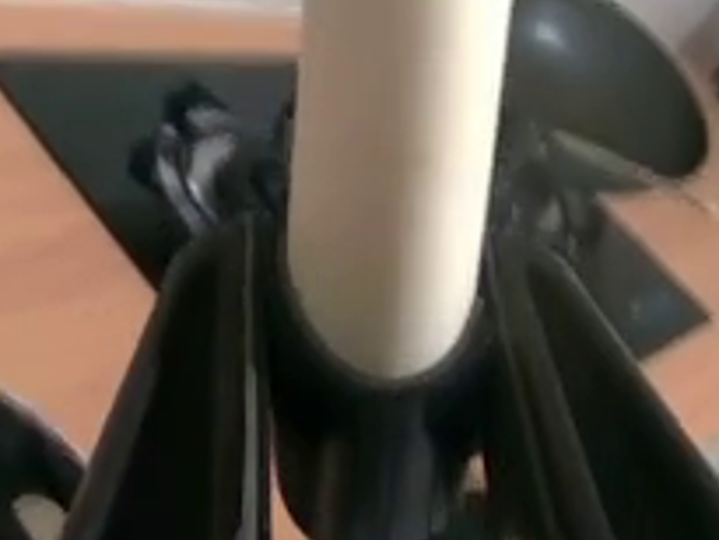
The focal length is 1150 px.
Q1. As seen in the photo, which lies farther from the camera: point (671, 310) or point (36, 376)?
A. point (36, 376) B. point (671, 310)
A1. B.

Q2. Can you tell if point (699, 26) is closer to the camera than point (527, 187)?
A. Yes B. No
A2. B.

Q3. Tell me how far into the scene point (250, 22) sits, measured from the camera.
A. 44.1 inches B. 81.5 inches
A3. A.

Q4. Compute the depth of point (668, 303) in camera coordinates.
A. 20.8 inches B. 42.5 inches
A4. B.

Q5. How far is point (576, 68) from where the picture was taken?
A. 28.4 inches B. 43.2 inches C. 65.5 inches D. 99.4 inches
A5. B.

